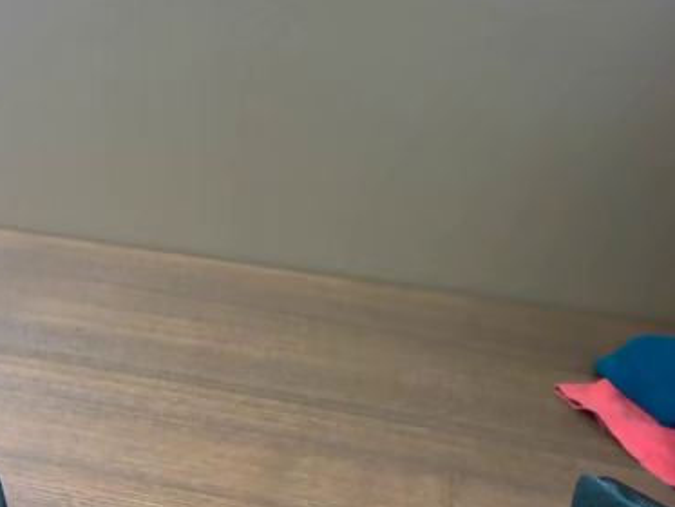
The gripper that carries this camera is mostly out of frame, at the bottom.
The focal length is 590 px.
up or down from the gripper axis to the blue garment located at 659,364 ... Down
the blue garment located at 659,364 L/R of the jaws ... Right
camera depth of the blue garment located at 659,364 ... 44.6cm
